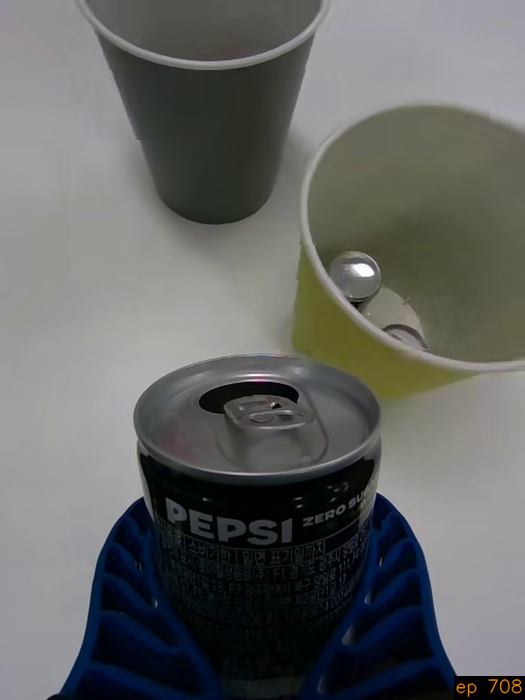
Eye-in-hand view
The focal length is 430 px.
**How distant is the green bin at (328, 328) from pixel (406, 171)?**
About 0.165 metres, straight-line.

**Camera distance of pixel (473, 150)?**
About 0.337 metres from the camera.

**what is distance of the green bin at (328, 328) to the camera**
About 0.316 metres.

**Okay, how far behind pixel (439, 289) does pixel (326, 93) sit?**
About 0.141 metres further away.

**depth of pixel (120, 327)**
Roughly 0.474 metres.

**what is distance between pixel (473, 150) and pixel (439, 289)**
Somewhere around 0.163 metres.

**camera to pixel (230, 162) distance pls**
Looks like 0.426 metres.

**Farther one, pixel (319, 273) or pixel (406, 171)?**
That would be pixel (406, 171).

